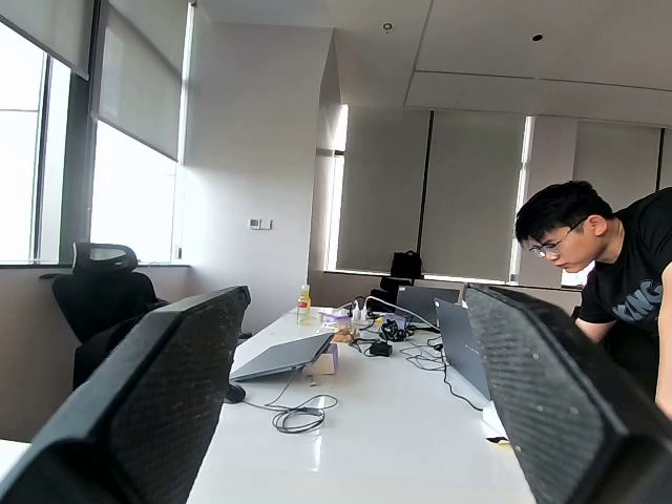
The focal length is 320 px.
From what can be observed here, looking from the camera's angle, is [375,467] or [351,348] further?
[351,348]

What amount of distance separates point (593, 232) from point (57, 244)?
2.128 metres

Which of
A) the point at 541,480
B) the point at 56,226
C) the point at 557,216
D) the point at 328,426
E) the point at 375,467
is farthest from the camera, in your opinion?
the point at 56,226

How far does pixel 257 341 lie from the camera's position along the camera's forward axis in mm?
1188

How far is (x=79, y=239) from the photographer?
1.543 meters

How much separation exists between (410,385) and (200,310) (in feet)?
2.917

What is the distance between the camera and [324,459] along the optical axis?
528 millimetres

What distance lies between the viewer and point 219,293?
0.280ft

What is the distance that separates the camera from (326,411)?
699 millimetres

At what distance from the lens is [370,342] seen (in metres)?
1.280

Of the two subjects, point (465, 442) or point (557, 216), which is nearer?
point (465, 442)

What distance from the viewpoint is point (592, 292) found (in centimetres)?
116.4

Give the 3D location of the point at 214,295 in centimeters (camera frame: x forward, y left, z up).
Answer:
(8.2, 3.4, -0.6)

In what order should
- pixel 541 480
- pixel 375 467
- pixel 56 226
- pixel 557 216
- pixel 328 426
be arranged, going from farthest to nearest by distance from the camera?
pixel 56 226 > pixel 557 216 > pixel 328 426 > pixel 375 467 > pixel 541 480

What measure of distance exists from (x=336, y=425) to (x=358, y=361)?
0.423 m

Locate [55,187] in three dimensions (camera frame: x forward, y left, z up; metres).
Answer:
(1.469, 1.354, 0.395)

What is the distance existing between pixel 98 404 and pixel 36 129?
203.3 cm

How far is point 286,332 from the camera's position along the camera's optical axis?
1.347 m

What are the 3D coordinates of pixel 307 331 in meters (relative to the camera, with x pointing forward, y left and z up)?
(1.390, 0.178, -0.256)

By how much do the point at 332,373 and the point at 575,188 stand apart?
35.16 inches

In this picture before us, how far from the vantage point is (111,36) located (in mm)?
1661

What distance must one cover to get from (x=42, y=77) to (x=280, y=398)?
1803 mm

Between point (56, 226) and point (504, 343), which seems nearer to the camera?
point (504, 343)
